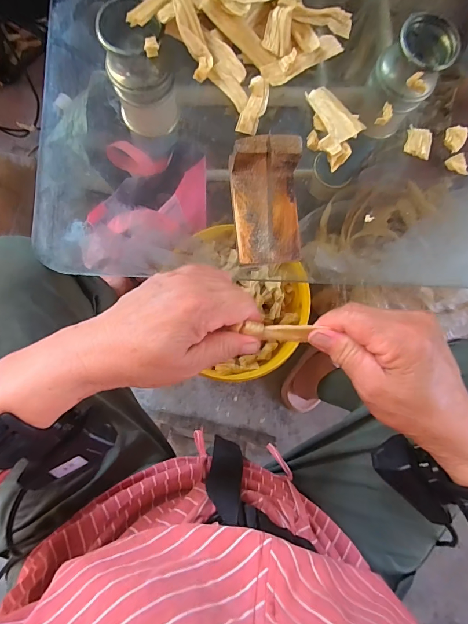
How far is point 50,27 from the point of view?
369 millimetres

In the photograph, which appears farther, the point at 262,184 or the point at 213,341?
the point at 262,184

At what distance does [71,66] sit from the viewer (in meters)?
0.37

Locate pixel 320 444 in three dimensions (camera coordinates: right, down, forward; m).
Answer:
(0.106, 0.163, 0.442)

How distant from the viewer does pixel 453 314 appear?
2.114ft

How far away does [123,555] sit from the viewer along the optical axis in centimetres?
23.0

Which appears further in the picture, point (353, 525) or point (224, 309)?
point (353, 525)

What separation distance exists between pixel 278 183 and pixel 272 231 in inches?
1.95

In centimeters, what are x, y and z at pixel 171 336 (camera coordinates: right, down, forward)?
(-3.9, 1.5, 22.3)

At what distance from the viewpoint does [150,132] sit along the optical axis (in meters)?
0.52

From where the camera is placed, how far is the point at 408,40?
1.372ft

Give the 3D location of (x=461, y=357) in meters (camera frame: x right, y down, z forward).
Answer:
(0.247, 0.049, 0.389)

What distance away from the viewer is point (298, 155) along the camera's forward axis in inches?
12.94

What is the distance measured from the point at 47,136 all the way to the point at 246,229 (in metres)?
0.22

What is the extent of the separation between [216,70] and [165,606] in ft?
1.47

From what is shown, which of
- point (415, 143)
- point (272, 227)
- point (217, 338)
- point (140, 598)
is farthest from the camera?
point (415, 143)

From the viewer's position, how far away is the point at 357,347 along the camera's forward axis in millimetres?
241

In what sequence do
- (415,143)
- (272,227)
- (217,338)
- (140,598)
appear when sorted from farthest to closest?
(415,143), (272,227), (217,338), (140,598)

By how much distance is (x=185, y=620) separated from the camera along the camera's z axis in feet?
0.61

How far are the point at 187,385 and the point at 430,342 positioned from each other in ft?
2.10

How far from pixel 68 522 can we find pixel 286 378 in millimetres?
544

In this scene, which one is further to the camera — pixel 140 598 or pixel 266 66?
pixel 266 66

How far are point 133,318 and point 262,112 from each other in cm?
27.3
